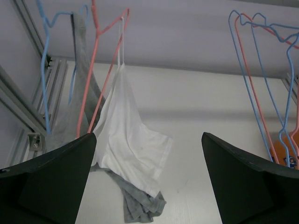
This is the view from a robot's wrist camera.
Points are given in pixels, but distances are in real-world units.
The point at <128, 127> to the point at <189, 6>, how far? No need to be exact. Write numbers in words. Seventeen inches
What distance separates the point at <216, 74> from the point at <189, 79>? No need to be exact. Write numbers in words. Six inches
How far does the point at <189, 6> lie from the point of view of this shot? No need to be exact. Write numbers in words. Twenty-three inches
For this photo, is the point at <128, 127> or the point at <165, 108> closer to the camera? The point at <128, 127>
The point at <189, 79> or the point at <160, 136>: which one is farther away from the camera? The point at <189, 79>
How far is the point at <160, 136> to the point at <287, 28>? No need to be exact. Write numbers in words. Twenty-four inches
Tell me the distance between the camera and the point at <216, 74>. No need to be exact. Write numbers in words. Thirty-two inches
